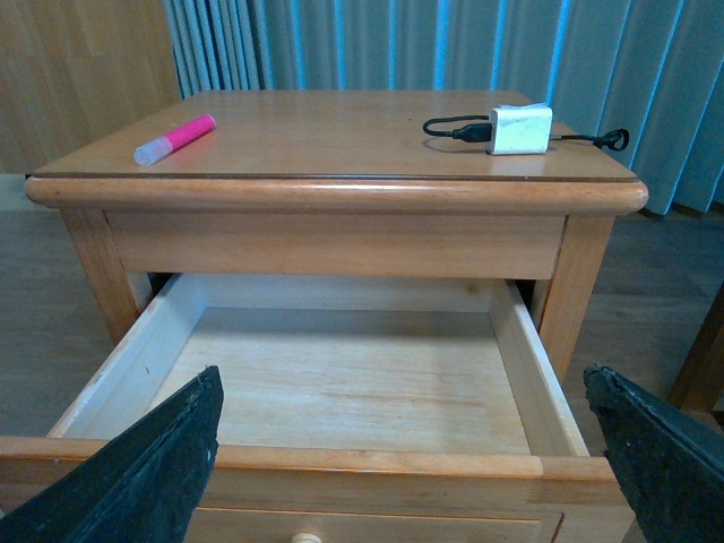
Q1. To find the pink marker at pixel [173, 138] in the image after spotting the white charger block at pixel [519, 128], should I look left or right?
A1. Left

Q2. To widen the gap between the white charger block at pixel [519, 128] and the pink marker at pixel [173, 138] by moving only the white charger block at pixel [519, 128], should it be shoved left or right in the image?
A2. Right

